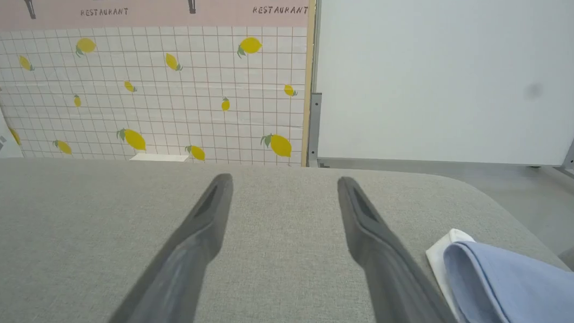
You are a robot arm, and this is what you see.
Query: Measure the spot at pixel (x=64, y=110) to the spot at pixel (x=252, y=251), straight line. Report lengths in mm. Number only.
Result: 1151
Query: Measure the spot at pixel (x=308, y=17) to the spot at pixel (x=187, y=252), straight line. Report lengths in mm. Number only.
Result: 916
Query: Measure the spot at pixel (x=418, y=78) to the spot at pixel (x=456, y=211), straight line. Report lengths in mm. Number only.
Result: 807
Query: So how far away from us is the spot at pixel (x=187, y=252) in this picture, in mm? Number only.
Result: 74
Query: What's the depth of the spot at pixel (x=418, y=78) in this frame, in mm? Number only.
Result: 1061
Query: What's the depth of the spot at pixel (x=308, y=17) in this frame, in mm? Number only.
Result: 844
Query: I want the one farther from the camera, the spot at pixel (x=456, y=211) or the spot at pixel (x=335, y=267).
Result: spot at pixel (x=456, y=211)
